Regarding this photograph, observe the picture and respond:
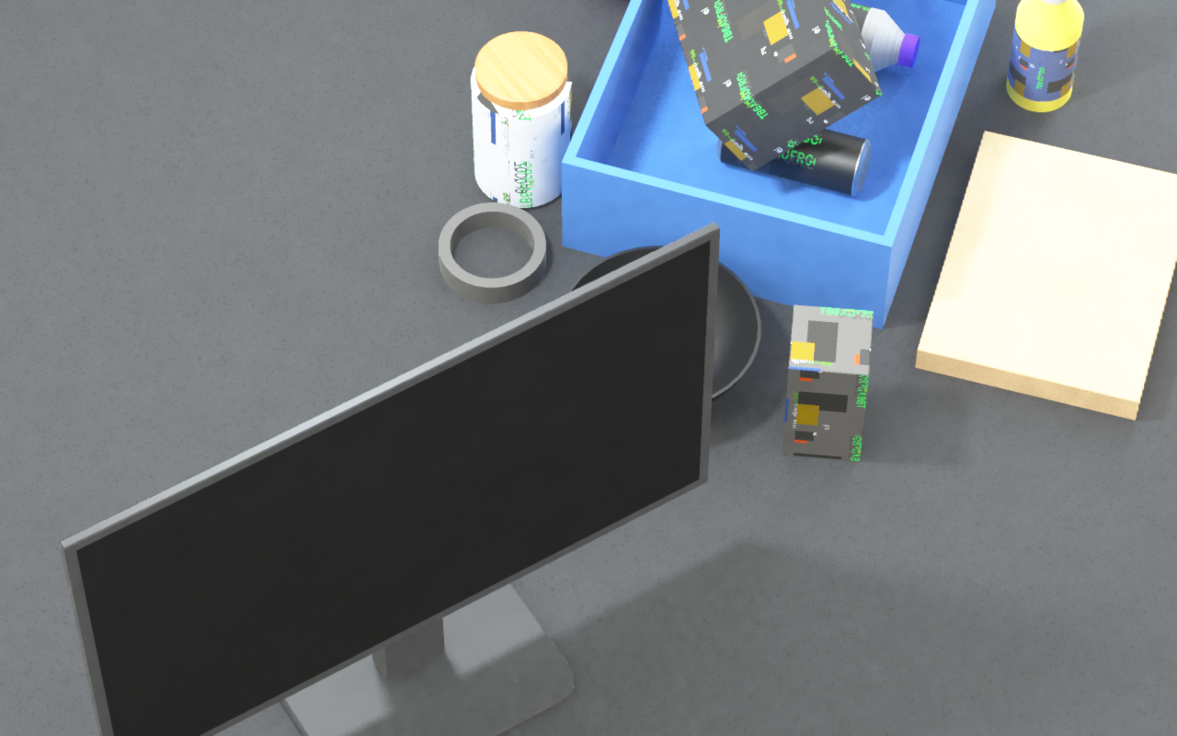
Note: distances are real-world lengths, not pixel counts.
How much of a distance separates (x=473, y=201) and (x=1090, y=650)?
0.710 metres

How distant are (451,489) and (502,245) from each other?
0.509 meters

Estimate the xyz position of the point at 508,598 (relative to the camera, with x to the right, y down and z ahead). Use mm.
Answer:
(-67, 194, 3111)

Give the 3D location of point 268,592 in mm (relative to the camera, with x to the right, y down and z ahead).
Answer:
(-246, 172, 2839)

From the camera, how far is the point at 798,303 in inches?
129.80

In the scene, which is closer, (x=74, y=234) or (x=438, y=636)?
(x=438, y=636)

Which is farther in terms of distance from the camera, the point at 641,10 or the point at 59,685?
the point at 641,10

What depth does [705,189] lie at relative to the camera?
337.7cm

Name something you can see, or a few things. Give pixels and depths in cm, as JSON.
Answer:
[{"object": "monitor", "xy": [406, 527], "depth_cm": 288.2}, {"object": "jar", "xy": [520, 118], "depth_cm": 325.8}]

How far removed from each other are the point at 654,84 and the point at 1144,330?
1.722 ft

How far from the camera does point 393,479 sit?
9.251ft

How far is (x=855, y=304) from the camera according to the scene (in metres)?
3.271

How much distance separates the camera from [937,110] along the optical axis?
3280mm

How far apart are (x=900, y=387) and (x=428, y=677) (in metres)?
0.508

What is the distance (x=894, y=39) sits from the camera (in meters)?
3.421

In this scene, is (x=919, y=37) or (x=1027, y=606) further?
(x=919, y=37)

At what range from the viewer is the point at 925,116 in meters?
3.428

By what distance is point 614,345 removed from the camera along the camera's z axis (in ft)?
9.366
